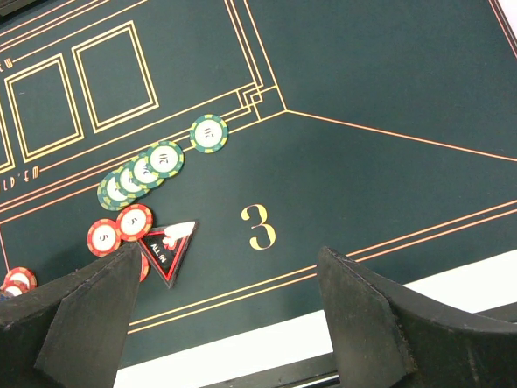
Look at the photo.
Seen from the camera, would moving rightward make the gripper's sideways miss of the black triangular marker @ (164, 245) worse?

Yes

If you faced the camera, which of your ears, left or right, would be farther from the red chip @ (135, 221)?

Left

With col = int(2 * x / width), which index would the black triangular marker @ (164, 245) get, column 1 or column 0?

Column 0

